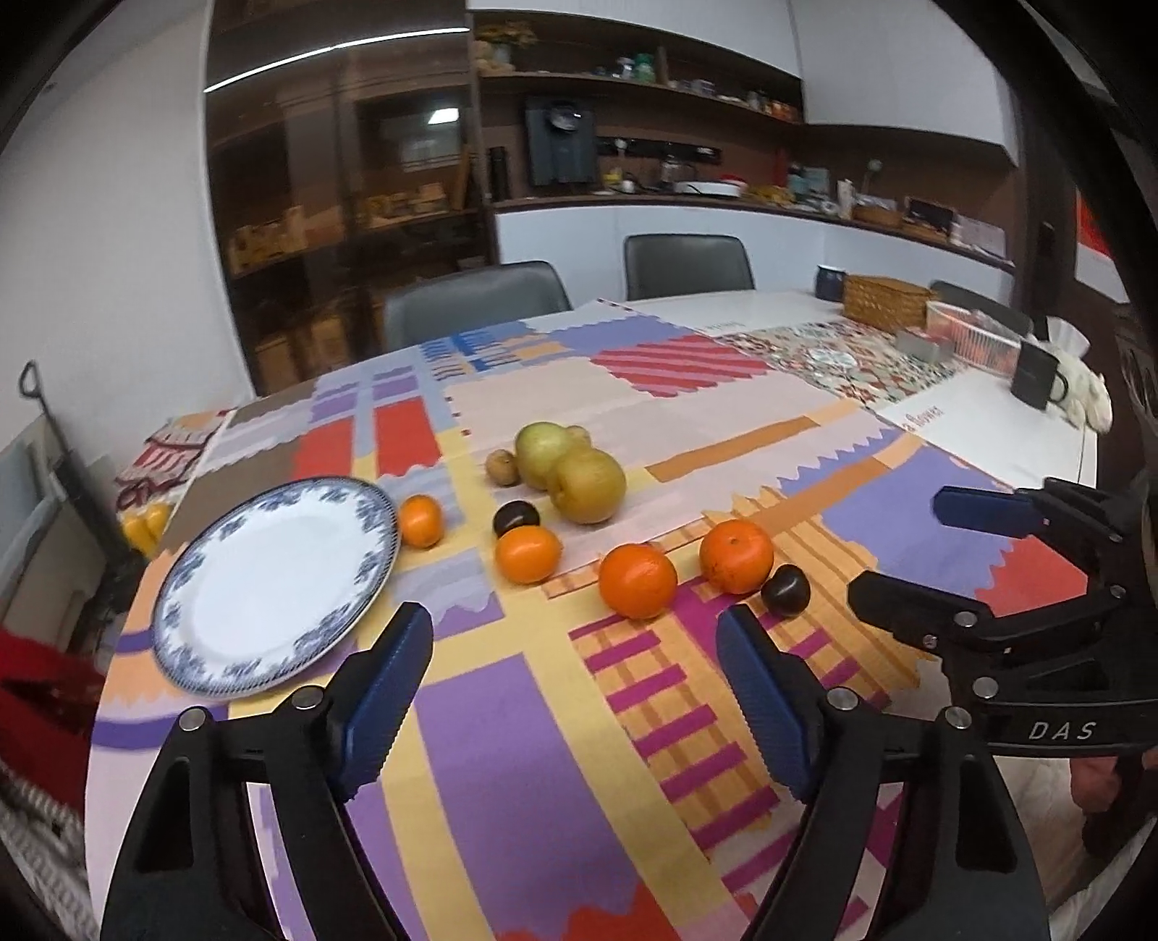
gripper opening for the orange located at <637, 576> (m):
0.038
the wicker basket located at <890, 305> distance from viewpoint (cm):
64.7
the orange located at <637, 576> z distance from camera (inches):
8.1
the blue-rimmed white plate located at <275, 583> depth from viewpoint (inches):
9.9
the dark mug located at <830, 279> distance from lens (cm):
86.0
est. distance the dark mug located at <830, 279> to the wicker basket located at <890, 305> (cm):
26.3
